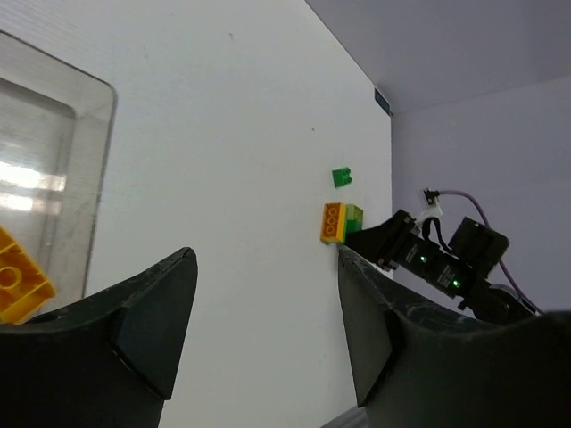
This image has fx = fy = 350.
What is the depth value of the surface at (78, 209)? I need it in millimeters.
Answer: 258 mm
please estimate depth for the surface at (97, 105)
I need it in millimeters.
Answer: 297 mm
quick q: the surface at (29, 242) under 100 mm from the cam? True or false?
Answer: False
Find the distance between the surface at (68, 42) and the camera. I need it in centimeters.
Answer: 28.1 cm
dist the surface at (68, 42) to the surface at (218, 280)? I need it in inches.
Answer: 10.4 in
